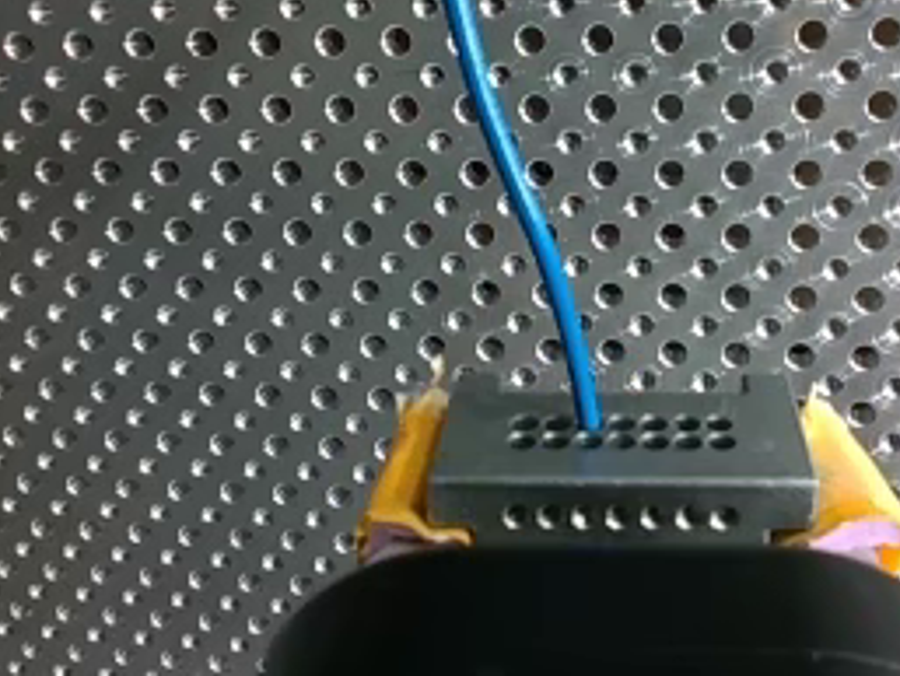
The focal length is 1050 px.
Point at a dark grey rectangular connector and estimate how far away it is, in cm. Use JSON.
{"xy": [691, 474], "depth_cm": 11.0}
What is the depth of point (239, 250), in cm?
34.2
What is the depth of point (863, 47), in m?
0.293
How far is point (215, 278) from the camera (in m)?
0.348
